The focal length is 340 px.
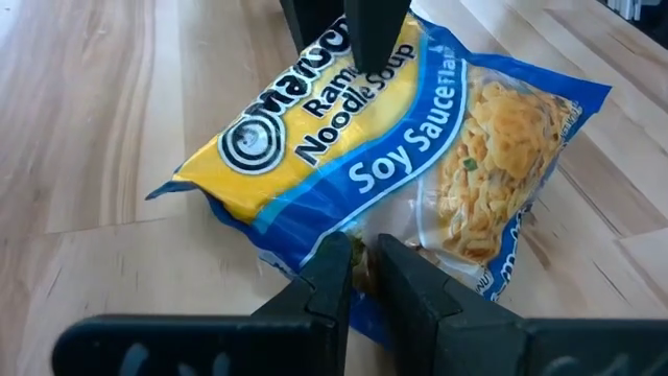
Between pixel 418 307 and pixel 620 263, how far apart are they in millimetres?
130

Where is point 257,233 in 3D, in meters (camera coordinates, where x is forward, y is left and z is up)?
(0.102, 0.024, -0.013)

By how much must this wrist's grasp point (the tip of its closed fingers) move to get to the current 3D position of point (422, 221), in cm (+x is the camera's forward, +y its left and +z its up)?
(-0.7, -1.6, 1.0)

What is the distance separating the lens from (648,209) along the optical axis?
169 mm

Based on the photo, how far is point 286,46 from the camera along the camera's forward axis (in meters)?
0.195

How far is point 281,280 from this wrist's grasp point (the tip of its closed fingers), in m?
0.031

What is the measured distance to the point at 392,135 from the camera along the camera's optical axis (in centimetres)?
10.8

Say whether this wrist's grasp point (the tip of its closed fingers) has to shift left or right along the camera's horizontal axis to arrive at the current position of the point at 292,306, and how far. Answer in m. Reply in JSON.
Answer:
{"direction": "left", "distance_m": 0.018}

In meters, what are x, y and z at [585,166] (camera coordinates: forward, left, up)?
(0.181, -0.134, 0.013)

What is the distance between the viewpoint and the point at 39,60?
0.502 feet

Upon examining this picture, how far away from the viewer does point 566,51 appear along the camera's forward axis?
26.4cm

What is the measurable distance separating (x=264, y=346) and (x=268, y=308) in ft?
0.090

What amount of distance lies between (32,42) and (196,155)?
5.05 inches

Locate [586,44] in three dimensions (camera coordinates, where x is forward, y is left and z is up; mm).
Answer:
(280, -209, 123)

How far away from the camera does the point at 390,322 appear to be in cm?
9.0

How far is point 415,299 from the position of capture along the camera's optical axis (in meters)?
0.071

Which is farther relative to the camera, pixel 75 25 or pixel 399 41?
pixel 75 25

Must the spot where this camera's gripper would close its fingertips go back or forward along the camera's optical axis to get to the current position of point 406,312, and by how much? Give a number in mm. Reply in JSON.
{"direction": "back", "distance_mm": 32}

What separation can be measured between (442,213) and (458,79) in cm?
4.8

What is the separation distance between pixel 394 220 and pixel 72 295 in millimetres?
98

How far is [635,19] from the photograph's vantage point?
0.333 m

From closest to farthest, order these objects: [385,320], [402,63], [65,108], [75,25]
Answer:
[385,320], [402,63], [65,108], [75,25]

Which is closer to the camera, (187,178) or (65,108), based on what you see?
(187,178)

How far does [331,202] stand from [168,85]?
0.110 m

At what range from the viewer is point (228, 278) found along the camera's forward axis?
0.111 m

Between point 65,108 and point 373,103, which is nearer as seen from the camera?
point 373,103

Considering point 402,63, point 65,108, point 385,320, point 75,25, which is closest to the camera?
point 385,320
